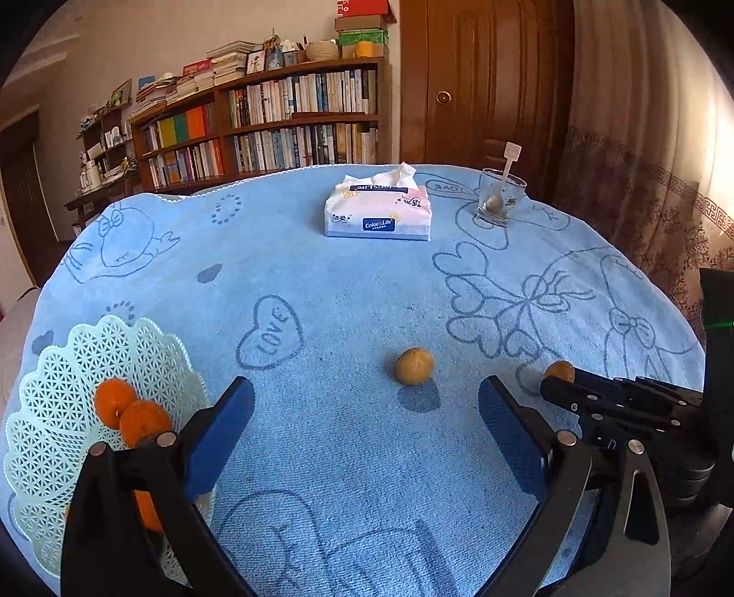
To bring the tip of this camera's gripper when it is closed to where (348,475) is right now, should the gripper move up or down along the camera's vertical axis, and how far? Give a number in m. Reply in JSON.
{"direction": "down", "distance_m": 0.071}

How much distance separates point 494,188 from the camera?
0.360 m

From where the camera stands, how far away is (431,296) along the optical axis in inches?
10.51

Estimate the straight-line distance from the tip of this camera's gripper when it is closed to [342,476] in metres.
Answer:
0.074

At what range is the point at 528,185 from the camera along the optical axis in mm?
1209

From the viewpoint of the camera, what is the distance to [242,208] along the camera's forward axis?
403mm

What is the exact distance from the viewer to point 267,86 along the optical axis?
100.4 centimetres

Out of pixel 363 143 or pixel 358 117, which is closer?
pixel 358 117

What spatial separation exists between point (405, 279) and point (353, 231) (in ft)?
0.316

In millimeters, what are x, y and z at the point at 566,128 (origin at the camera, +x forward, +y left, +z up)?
(923, -998, 849)

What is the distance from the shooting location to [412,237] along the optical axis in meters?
0.334

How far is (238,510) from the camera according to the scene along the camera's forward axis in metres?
0.121

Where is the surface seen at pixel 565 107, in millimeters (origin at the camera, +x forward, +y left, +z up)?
(864, -986, 947)

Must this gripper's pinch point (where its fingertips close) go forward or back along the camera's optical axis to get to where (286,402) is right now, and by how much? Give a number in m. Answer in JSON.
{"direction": "forward", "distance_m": 0.053}

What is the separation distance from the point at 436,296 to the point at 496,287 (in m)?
0.071

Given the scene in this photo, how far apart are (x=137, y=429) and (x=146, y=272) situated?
254mm

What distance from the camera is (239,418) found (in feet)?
0.312

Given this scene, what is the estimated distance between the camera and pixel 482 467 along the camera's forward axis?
14.7 cm

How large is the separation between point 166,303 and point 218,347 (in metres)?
0.101

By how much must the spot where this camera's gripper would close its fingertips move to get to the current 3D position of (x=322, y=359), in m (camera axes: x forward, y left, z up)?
(0.083, 0.032, -0.010)

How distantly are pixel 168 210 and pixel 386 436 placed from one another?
1.562 ft

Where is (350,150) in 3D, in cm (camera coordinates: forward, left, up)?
(115.5, 6.3, 68.0)

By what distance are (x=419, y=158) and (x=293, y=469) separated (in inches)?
56.64

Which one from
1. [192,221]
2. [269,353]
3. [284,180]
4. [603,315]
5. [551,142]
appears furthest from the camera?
[551,142]

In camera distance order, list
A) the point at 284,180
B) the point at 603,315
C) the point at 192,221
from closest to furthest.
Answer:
1. the point at 603,315
2. the point at 192,221
3. the point at 284,180

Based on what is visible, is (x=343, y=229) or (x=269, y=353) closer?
(x=269, y=353)

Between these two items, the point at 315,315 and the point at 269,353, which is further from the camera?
the point at 315,315
